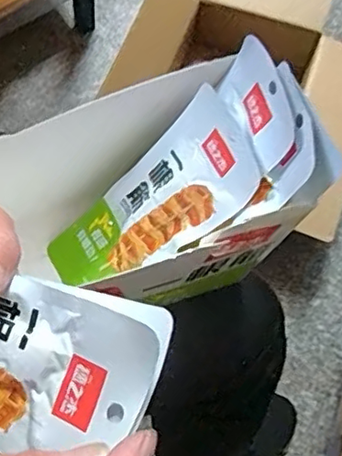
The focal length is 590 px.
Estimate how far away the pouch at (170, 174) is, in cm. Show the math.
Edges: (232, 113), (66, 284)
Actual size ≈ 16.5 cm
Apparent size = √((232 - 66)² + (284 - 113)²) = 238 px
Distance from the camera = focal length · actual size / apparent size = 590 · 16.5 / 238 = 40.9 cm
